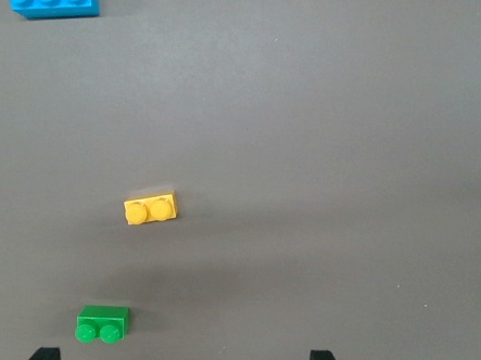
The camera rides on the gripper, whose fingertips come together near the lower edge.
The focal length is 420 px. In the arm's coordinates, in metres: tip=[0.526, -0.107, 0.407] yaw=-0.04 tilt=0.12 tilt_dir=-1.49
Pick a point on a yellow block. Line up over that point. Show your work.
Yellow block: pixel (152, 209)
Spot straight below the gripper: (201, 182)
Error right in the image: about -0.062 m
Error up in the image: about -0.025 m
Image right, in the arm's axes = (cos(yaw), sin(yaw)) = (cos(-0.04), sin(-0.04)) = (0.999, -0.040)
Image up, in the arm's axes = (-sin(yaw), cos(yaw)) = (0.040, 0.999)
Move = error right * image right + error up * image up = -0.062 * (0.999, -0.040) + (-0.025) * (0.040, 0.999) = (-0.063, -0.022) m
Goal = tip + move = (0.526, -0.107) + (-0.063, -0.022) = (0.463, -0.129) m
Distance to move = sqrt((-0.063)^2 + (-0.022)^2) = 0.067 m
Lined up to begin with (within 0.02 m)? 0.067 >= 0.02, so no
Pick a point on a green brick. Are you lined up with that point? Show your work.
Green brick: pixel (102, 323)
Spot straight below the gripper: (201, 182)
Error right in the image: about -0.137 m
Error up in the image: about -0.179 m
Image right, in the arm's axes = (cos(yaw), sin(yaw)) = (cos(-0.04), sin(-0.04)) = (0.999, -0.040)
Image up, in the arm's axes = (-sin(yaw), cos(yaw)) = (0.040, 0.999)
Move = error right * image right + error up * image up = -0.137 * (0.999, -0.040) + (-0.179) * (0.040, 0.999) = (-0.144, -0.173) m
Goal = tip + move = (0.526, -0.107) + (-0.144, -0.173) = (0.382, -0.280) m
Distance to move = sqrt((-0.144)^2 + (-0.173)^2) = 0.225 m
Lined up (within 0.02 m)? 0.225 >= 0.02, so no
